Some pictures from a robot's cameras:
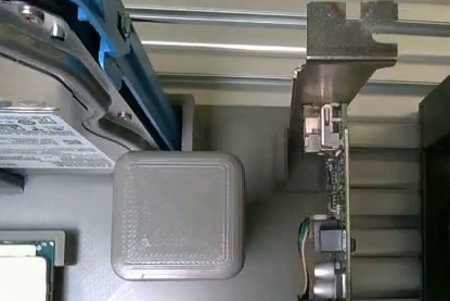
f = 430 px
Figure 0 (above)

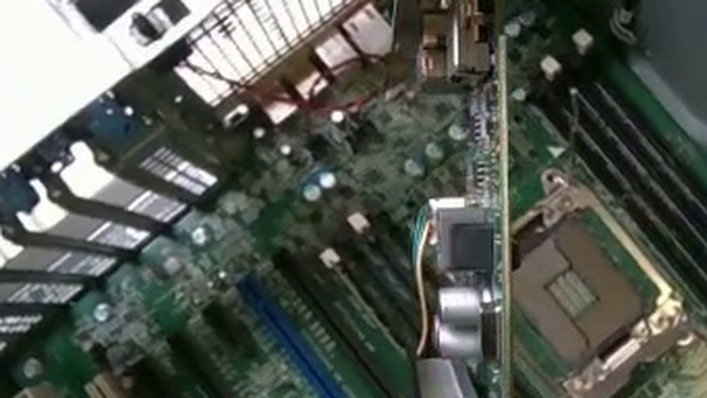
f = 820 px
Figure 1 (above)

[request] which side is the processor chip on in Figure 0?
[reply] left
